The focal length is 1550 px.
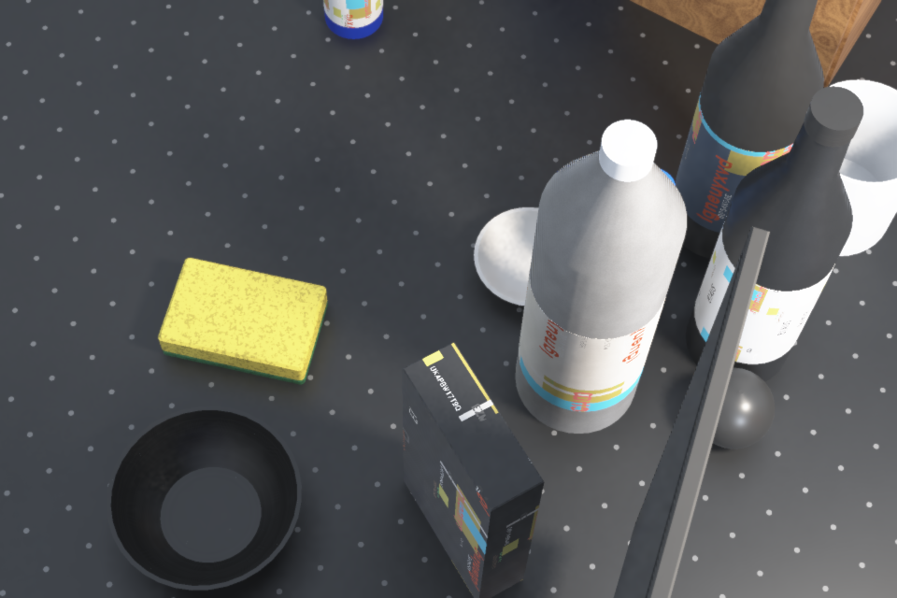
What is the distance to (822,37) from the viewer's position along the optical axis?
118.5cm

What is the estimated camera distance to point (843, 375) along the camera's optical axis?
3.698 ft

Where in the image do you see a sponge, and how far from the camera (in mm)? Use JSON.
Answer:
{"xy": [244, 320], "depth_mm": 1108}

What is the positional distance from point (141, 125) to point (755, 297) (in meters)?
0.506

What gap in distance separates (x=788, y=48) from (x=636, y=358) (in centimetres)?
22.0

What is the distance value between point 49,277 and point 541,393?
0.379 meters

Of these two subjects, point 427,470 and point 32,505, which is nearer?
point 427,470

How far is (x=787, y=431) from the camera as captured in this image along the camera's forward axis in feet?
3.629

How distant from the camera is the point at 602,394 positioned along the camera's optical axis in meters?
1.043

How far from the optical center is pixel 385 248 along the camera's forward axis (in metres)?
1.168

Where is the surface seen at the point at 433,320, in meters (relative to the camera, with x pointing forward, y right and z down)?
(1.141, -0.011, 0.015)

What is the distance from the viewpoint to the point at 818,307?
1152 mm

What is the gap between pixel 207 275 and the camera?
44.24 inches

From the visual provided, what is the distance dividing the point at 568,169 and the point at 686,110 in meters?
0.353

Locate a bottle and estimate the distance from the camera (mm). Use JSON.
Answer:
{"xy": [598, 281], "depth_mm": 898}

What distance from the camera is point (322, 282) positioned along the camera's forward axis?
1.153 metres

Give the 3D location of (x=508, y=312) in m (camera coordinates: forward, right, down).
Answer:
(1.145, 0.045, 0.010)

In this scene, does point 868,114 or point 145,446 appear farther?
point 868,114

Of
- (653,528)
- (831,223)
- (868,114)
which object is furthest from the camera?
(868,114)
